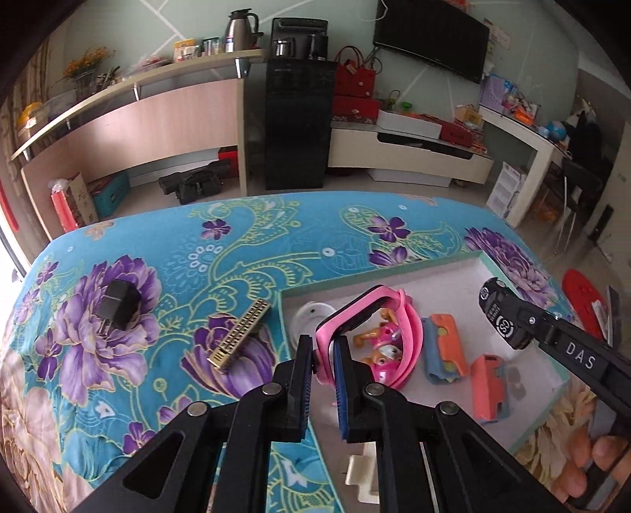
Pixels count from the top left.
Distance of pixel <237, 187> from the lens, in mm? 1168 mm
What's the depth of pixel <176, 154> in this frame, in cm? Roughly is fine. 106 cm
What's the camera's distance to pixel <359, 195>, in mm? 390 mm
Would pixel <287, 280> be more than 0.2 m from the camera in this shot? Yes
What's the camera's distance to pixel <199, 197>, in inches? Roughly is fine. 42 in
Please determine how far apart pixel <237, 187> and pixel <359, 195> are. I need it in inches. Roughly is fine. 39 in
